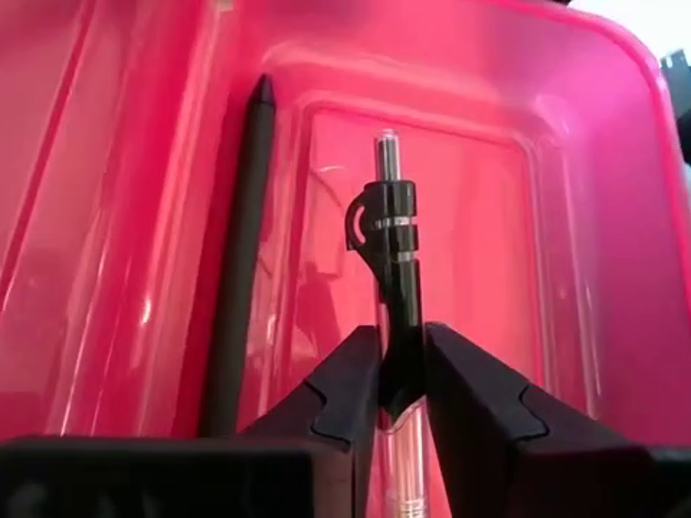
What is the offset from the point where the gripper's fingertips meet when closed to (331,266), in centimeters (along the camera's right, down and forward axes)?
(-1.3, -1.8, 3.8)

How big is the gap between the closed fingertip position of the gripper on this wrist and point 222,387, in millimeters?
42

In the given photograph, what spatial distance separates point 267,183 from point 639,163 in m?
0.123

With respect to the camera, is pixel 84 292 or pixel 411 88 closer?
pixel 84 292

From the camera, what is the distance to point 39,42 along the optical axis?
4.67 inches

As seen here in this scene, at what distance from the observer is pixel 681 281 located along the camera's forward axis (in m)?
0.139

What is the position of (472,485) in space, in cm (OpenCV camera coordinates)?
(1.8, 3.2, 6.5)

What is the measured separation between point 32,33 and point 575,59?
0.168 meters

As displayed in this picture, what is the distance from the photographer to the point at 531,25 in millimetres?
156

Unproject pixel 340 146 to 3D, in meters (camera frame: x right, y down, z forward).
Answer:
(-0.002, -0.039, 0.161)

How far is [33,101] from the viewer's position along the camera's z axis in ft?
0.376

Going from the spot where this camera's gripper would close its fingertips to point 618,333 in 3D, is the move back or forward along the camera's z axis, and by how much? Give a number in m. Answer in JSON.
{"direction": "forward", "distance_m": 0.046}

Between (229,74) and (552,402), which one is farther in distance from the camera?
(229,74)

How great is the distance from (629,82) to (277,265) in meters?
0.134

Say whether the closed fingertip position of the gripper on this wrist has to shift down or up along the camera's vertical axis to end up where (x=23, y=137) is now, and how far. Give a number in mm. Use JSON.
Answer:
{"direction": "up", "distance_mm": 50}

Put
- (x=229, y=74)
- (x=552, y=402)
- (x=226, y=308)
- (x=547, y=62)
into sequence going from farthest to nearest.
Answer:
(x=547, y=62)
(x=229, y=74)
(x=226, y=308)
(x=552, y=402)

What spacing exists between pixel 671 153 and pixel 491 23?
7.1 centimetres

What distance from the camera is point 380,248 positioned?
0.337ft

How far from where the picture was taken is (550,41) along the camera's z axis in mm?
160

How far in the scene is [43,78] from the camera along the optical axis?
0.385 feet

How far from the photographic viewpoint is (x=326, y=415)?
64mm

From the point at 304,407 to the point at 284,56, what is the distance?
13.6 centimetres

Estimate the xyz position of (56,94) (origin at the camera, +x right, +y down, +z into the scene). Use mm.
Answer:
(-74, -42, 118)

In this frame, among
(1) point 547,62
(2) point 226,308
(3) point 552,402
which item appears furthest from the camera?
(1) point 547,62

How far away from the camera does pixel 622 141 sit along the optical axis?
16.1cm

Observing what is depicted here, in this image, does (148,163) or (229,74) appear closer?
(148,163)

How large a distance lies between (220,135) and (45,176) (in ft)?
0.155
